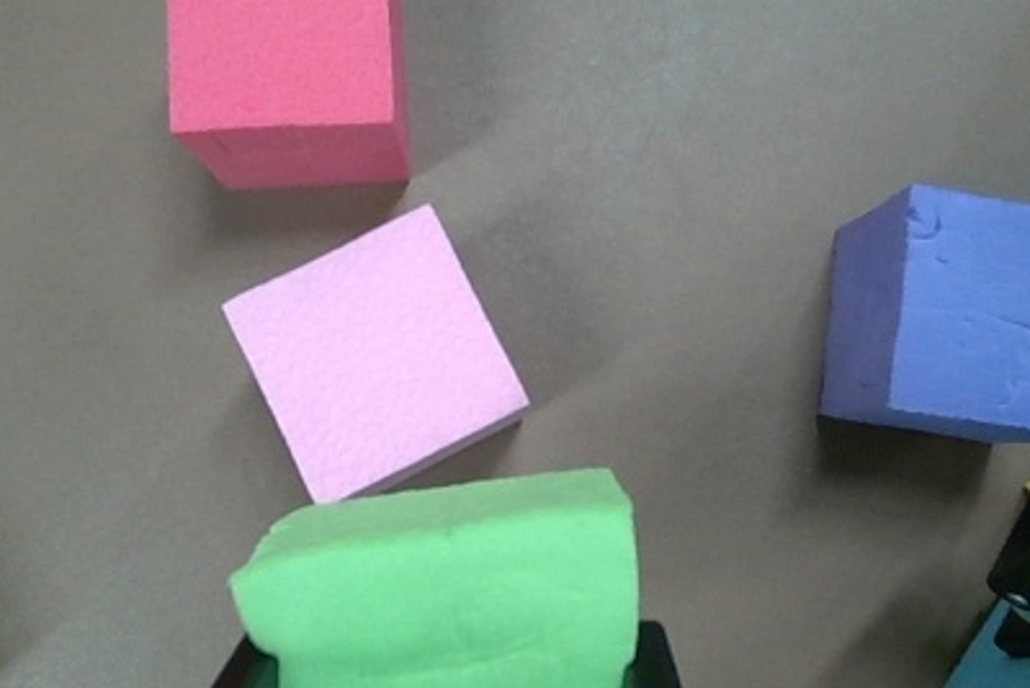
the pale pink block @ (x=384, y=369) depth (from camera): 256 millimeters
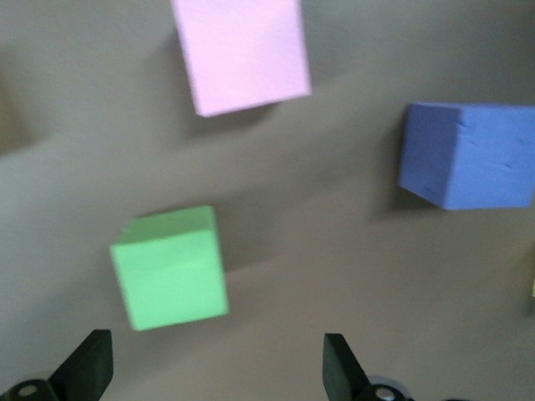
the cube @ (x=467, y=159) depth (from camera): 217 millimeters
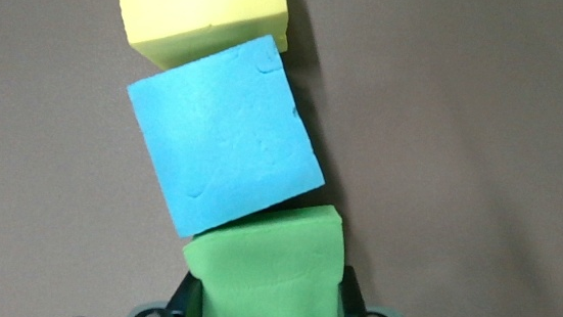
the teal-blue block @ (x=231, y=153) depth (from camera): 148 millimeters
